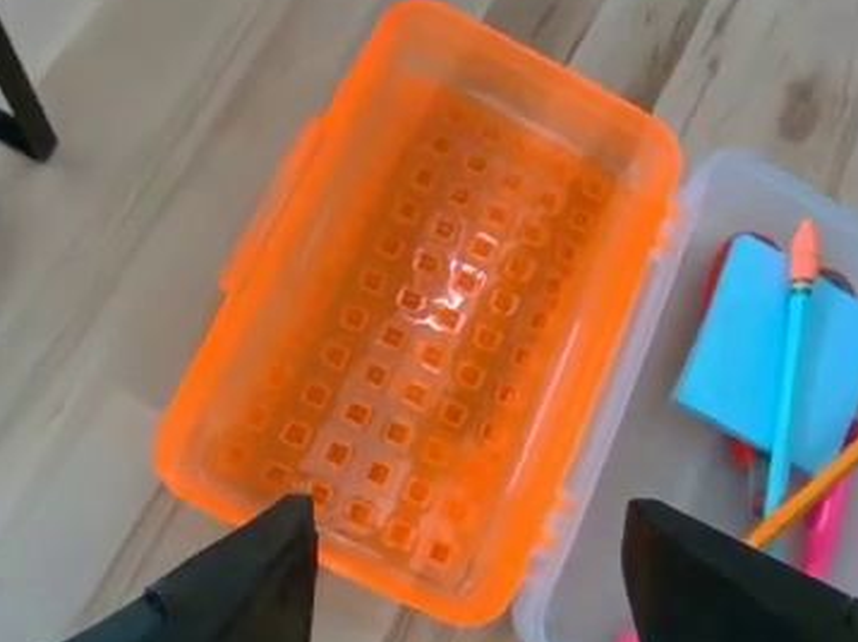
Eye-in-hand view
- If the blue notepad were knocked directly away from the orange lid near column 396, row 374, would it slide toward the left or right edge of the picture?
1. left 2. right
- 2. right
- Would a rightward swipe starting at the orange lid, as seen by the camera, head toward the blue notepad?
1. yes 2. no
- 1. yes
